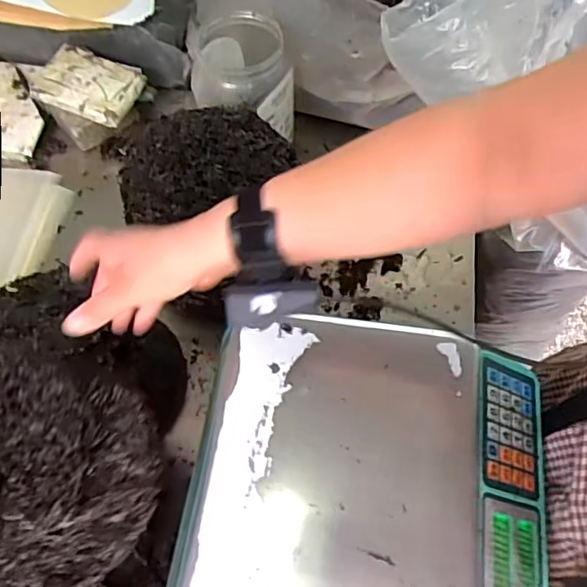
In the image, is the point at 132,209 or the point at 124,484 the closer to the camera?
the point at 124,484

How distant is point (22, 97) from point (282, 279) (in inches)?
28.19

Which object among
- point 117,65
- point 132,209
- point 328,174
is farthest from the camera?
point 117,65

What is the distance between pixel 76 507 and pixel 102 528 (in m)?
0.028

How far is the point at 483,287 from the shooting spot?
37.63 inches

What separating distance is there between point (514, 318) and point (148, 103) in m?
0.737

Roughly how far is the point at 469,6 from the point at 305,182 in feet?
1.057

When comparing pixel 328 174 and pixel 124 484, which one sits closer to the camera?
pixel 328 174

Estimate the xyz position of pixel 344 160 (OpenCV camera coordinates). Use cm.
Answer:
(3.5, -9.1, 37.6)

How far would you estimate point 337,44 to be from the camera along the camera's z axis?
2.331 ft

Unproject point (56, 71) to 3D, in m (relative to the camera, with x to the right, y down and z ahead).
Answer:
(-0.360, -0.337, 0.841)

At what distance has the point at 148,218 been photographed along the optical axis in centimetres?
59.9

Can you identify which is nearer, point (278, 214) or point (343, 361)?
point (278, 214)

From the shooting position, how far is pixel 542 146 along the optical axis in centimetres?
30.4

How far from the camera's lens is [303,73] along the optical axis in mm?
765

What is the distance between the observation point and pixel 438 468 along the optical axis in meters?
0.473

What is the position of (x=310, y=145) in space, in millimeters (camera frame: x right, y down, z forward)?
(27, -234, 873)

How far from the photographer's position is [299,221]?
385 mm

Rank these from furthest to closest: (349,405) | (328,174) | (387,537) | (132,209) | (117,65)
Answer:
(117,65) → (132,209) → (349,405) → (387,537) → (328,174)

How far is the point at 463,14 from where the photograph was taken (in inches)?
21.88

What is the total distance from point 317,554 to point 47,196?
0.649 m

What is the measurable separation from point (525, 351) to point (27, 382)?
91.7 cm

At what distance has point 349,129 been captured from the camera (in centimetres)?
88.0
